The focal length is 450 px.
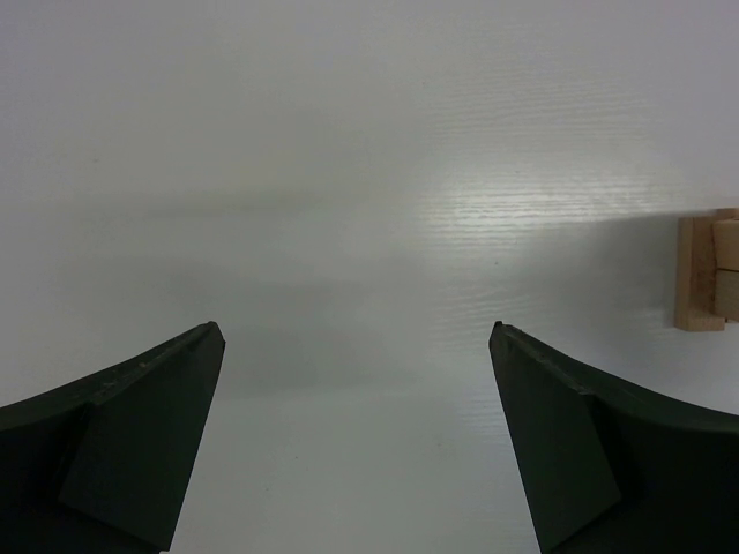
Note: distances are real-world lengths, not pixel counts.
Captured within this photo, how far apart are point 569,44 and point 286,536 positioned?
0.39 metres

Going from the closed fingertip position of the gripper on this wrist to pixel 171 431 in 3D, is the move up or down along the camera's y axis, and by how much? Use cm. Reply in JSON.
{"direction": "down", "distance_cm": 2.0}

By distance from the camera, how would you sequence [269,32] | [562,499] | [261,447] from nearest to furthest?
[562,499], [269,32], [261,447]

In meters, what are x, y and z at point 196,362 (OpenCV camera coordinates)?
(-0.051, 0.024, 0.129)

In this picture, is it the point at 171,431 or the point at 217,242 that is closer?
the point at 171,431

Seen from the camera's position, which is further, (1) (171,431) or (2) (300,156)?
(2) (300,156)

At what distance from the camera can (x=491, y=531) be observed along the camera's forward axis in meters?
0.32

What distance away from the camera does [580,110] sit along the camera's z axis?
0.29 metres

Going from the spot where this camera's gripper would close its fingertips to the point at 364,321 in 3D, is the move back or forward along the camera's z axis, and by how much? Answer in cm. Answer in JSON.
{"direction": "forward", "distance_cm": 15.7}

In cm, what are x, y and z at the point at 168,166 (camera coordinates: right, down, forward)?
(-13.6, -7.3, 29.6)

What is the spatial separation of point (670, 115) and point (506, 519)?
296mm

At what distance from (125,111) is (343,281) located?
181 millimetres

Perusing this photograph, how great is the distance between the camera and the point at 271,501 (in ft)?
1.06

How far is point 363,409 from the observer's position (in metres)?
0.31

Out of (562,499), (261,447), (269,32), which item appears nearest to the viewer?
(562,499)

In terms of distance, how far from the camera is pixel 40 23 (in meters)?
0.29

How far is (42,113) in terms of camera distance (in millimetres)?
294

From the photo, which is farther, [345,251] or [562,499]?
[345,251]

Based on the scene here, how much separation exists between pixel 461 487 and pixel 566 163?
23.4 cm

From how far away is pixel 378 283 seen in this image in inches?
11.93

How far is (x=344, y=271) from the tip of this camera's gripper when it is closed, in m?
0.15

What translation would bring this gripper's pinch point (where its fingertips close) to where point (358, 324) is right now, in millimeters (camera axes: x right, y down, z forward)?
(-4, 14, 157)

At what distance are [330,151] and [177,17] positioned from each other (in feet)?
0.42

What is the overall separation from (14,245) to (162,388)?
0.918 ft

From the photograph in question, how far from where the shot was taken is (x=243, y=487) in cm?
32.2

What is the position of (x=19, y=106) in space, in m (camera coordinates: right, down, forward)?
(-0.232, -0.112, 0.293)

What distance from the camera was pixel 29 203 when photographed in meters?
0.30
